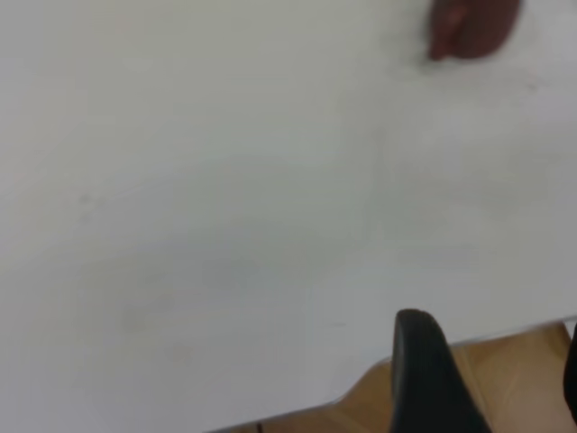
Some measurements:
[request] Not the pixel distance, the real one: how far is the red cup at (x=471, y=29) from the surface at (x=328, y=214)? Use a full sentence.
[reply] distance from the red cup at (x=471, y=29) to the surface at (x=328, y=214) is roughly 23.9 centimeters
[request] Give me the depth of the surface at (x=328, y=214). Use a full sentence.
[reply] Relative to the camera, the surface at (x=328, y=214) sits at a depth of 52.4 centimeters.
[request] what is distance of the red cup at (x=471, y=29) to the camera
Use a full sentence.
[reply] From the lens, the red cup at (x=471, y=29) is about 56.0 centimeters away.
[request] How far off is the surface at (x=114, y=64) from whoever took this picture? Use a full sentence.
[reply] The surface at (x=114, y=64) lies at roughly 59.5 centimeters from the camera.
